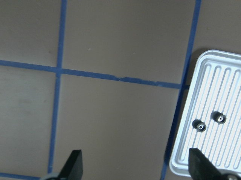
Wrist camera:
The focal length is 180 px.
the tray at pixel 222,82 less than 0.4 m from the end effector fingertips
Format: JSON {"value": true}
